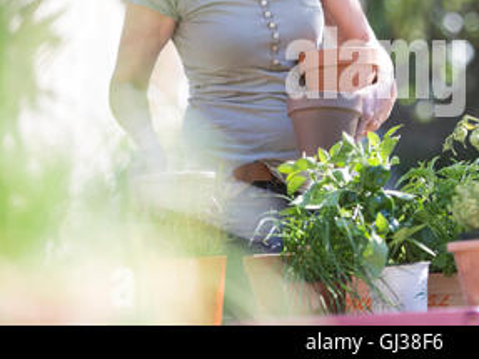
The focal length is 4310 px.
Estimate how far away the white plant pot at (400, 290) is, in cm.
758.6
